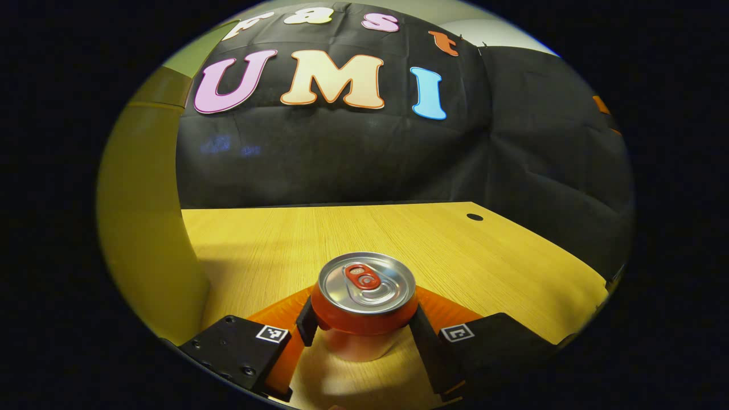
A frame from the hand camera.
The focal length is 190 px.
<question>What's the distance from my viewpoint to the red pop can at x=364, y=302?
[1] 5.1 centimeters [2] 2.9 centimeters [3] 1.7 centimeters [4] 8.7 centimeters</question>
<answer>4</answer>
<question>Which one is more in the foreground, the point at x=251, y=184 or the wooden bench at x=467, y=256?
[1] the point at x=251, y=184 [2] the wooden bench at x=467, y=256</question>
<answer>2</answer>
<question>Let me know the depth of the point at x=336, y=129.
[1] 14.9 centimeters [2] 8.2 centimeters [3] 27.2 centimeters [4] 49.5 centimeters</question>
<answer>4</answer>
<question>Estimate the true distance between the point at x=283, y=261 and the point at x=251, y=184.
[1] 37.8 centimeters [2] 102.7 centimeters [3] 62.3 centimeters</question>
<answer>1</answer>
<question>Taking 5 centimeters as the threshold, is the point at x=356, y=267 beyond it from the camera?
[1] No [2] Yes</question>
<answer>2</answer>
